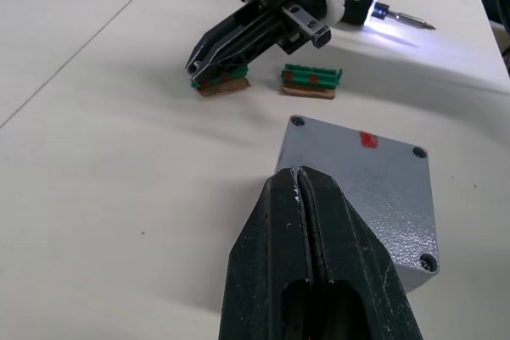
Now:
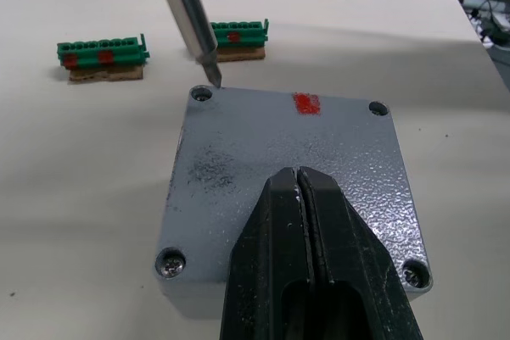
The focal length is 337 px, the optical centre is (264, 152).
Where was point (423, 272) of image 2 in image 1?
[433, 263]
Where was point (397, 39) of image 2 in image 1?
[447, 100]
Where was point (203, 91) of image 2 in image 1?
[298, 119]
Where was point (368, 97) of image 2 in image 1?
[414, 143]
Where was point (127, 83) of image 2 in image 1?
[227, 100]
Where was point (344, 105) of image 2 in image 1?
[395, 147]
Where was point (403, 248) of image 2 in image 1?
[423, 247]
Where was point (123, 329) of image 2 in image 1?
[214, 271]
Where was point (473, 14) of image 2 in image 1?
out of view
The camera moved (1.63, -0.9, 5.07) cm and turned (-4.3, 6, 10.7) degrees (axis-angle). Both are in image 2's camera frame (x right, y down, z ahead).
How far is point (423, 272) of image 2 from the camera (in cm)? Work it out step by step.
Match in image 1: (433, 263)
Lens distortion: small
With the camera's turn undone = (433, 263) rotated by (4.3, -6, -10.7) degrees = (403, 204)
Disparity in y = 204 - 272 = -68 px
Pixels from centre = 204 - 152 = 52 px
Depth = (focal length × move down - pixels from centre × move ahead) / disparity = (337 × (-0.9) - 52 × 5.07) / (-68) = (-303.3 - 263.64) / (-68) = -566.94 / (-68) = 8.3 cm
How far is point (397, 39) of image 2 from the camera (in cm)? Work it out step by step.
Match in image 1: (447, 100)
Lens distortion: small
With the camera's turn undone = (447, 100) rotated by (4.3, -6, -10.7) degrees = (392, 48)
Disparity in y = 48 - 39 = 9 px, too small to triangulate
Depth by eye ≈ 24.0 cm
